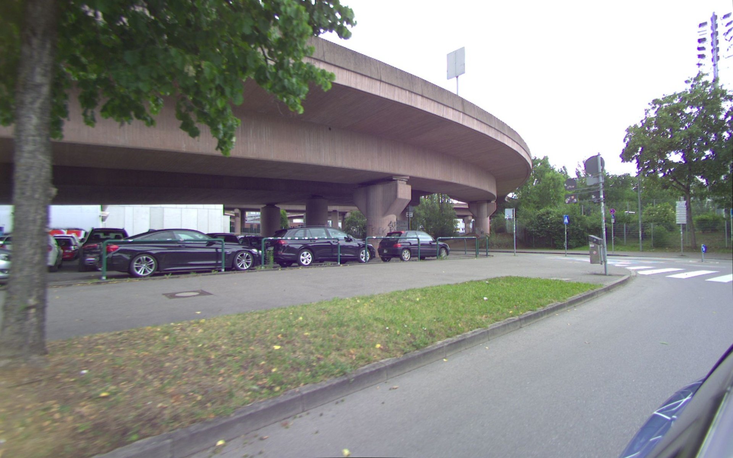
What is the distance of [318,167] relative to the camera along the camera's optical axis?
19.8 meters

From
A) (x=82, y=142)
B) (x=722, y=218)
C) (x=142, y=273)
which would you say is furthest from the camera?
(x=722, y=218)

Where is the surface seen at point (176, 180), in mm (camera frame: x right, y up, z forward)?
(-12014, 2772, 24639)

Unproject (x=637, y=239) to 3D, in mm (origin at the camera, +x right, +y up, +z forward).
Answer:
(26736, -1425, 36723)

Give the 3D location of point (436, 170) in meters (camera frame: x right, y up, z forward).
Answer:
(5.31, 3.73, 26.92)

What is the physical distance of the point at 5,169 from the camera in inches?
774

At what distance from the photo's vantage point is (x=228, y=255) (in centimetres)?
1187

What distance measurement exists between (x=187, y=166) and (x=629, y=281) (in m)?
17.3

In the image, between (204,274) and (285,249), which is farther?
(285,249)

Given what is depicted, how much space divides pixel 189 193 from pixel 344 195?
14.9 m

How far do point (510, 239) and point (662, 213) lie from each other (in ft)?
52.6

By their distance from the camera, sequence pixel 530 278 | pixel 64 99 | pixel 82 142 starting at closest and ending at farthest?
pixel 64 99 < pixel 530 278 < pixel 82 142

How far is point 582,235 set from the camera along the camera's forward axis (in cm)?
4023

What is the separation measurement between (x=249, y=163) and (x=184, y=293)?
35.4 feet

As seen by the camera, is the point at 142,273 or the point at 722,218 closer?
the point at 142,273

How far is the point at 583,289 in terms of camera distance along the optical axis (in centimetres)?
820

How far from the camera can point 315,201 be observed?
110 ft

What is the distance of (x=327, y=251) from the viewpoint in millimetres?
14080

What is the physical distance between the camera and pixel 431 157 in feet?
86.8

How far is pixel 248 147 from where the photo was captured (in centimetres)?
1624

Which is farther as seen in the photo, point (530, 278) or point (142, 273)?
point (142, 273)

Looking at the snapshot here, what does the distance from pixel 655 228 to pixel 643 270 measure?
27423 mm

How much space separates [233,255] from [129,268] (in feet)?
9.21
